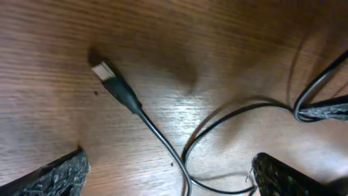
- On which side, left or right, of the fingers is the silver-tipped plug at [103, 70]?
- left
